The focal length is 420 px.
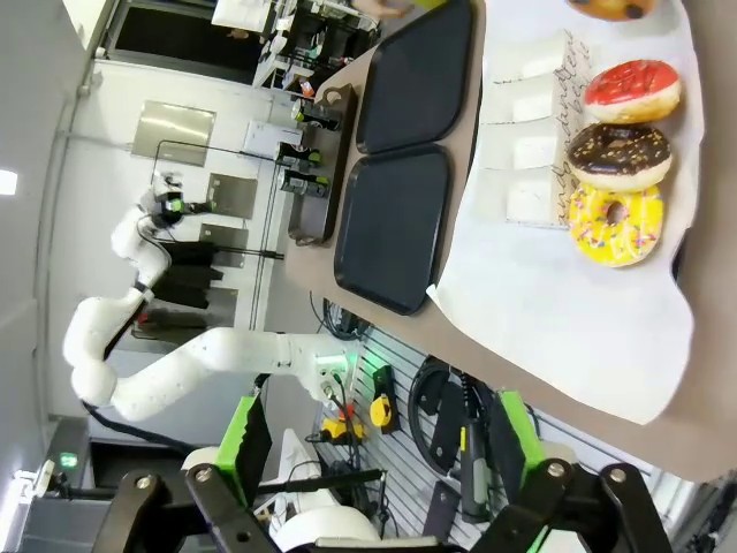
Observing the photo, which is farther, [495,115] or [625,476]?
[495,115]

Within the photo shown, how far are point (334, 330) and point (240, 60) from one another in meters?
3.01

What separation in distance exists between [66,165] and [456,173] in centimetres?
329.9

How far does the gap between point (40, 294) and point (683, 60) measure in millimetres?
3517

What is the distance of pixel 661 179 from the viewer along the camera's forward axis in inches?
9.88

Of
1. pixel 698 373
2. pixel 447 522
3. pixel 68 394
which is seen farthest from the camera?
pixel 68 394

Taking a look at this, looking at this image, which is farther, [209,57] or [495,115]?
[209,57]

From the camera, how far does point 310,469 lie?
1080mm

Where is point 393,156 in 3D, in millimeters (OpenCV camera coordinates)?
(51, -221, 672)

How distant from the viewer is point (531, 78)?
0.39m

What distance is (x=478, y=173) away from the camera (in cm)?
45.3

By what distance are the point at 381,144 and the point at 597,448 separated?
1.915 feet

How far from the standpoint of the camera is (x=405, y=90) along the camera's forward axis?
0.65 metres

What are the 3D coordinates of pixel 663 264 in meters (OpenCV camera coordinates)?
(0.231, -0.019, 0.264)

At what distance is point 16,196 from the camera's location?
1.95m

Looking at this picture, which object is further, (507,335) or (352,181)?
(352,181)

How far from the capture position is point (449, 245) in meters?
0.54

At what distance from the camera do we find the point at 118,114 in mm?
2689

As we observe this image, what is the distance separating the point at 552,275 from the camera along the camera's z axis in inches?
14.82

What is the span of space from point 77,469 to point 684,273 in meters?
3.60

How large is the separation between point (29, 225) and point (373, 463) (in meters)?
2.73

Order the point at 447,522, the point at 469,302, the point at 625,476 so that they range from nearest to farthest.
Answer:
the point at 625,476 < the point at 469,302 < the point at 447,522

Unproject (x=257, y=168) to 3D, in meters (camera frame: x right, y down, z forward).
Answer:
(-0.833, -0.960, 3.177)
